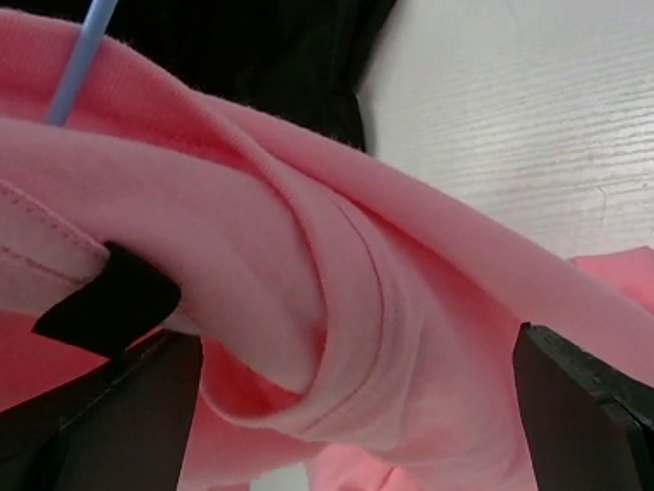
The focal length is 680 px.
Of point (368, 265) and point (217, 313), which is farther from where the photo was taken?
point (368, 265)

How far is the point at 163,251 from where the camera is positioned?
11.4cm

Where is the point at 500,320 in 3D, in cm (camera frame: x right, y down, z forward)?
(4.8, 2.1, 18.7)

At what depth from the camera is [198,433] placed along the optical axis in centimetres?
15.9

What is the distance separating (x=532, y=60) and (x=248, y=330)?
10.80 inches

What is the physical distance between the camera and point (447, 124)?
380mm

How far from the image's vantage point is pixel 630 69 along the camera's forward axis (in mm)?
312

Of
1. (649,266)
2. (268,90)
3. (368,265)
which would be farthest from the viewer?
(268,90)

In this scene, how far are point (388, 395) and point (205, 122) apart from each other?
0.261ft

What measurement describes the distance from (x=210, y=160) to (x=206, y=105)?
0.011 m

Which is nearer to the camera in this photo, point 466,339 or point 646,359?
point 466,339

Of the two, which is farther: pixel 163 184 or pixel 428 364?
pixel 428 364

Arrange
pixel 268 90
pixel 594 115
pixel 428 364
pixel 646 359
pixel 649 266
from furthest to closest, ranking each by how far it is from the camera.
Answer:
1. pixel 268 90
2. pixel 594 115
3. pixel 649 266
4. pixel 646 359
5. pixel 428 364

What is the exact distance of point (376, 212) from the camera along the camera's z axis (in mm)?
156

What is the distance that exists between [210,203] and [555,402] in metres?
0.070

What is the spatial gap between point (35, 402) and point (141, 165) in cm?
4.1

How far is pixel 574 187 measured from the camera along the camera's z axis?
328 millimetres

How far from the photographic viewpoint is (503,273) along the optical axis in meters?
0.175

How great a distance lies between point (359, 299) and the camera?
0.143 meters

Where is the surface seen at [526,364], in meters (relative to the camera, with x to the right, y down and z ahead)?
(0.041, 0.024, 0.137)

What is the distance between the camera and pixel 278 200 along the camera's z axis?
0.133m

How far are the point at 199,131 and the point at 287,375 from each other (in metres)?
0.051

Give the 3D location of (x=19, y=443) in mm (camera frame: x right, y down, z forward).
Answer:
(-37, 24, 83)
